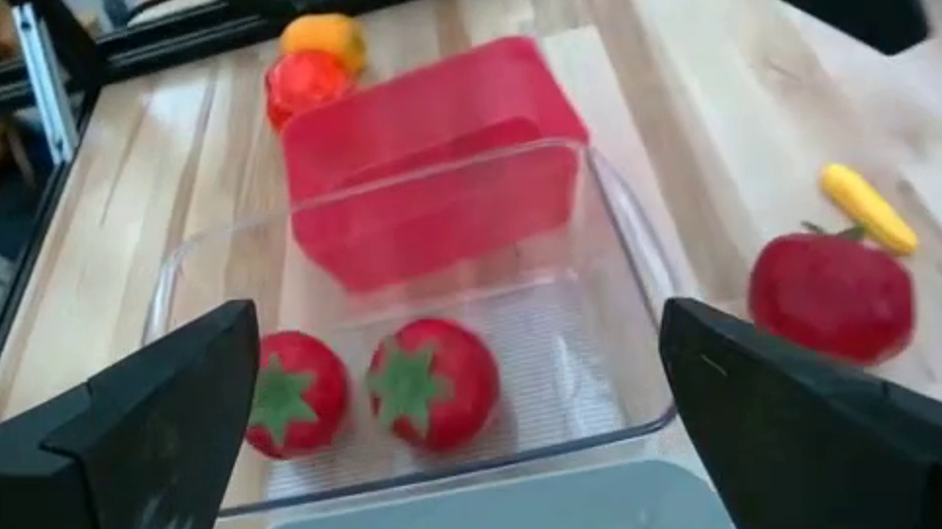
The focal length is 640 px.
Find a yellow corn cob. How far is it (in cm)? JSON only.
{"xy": [845, 185], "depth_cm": 36.3}
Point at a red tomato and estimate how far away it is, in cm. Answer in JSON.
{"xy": [435, 367], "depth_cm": 29.7}
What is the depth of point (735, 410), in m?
0.086
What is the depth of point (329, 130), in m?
0.463
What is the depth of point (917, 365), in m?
0.307
